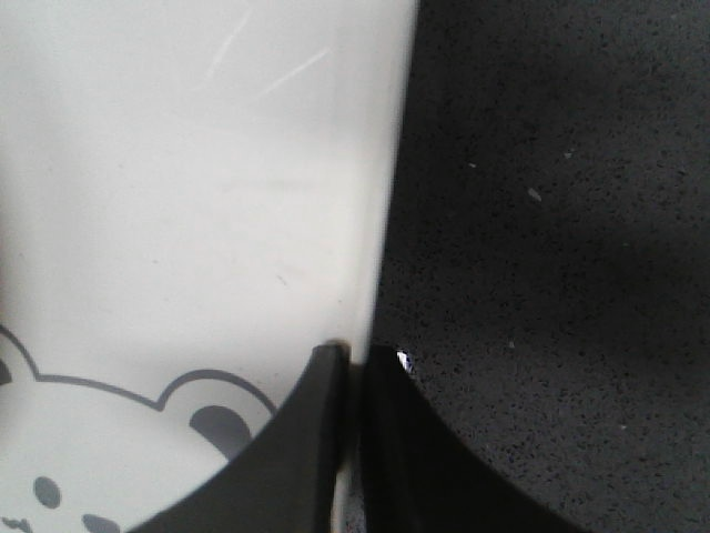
Q1. Guess how far point (x=363, y=329) is from the lens. [centimetres] No need to be exact. Write numbers in words.
A1. Fourteen centimetres

Q2. Which is further into the scene, point (x=117, y=310) or point (x=455, y=351)?
A2. Point (x=455, y=351)

Q3. Is point (x=389, y=21) in front of point (x=429, y=218), as seen from the camera? Write 1 for yes and 0 for no.
A3. 1

Q4. How much distance separates the camera from point (x=570, y=192)? [centimetres] No need to be exact. Write numbers in words.
A4. Twenty-five centimetres

Q5. Quick check: how far is point (x=455, y=351) from point (x=429, y=218)? [centimetres] No need to be exact. Write numbers in words.
A5. Six centimetres

